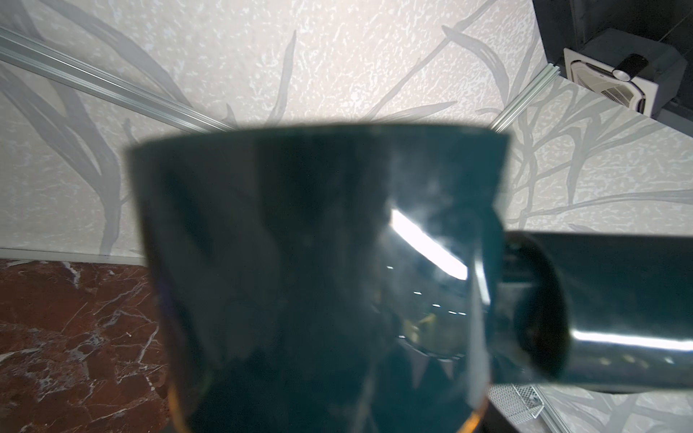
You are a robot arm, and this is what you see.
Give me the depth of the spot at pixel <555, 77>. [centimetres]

69.6 centimetres

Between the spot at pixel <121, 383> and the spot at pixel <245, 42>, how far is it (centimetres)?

60.3 centimetres

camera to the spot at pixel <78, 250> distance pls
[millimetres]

525 millimetres

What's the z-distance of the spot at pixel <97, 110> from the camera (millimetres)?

387 millimetres

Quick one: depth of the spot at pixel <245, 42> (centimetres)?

40.4 centimetres

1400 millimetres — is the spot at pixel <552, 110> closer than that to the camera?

Yes

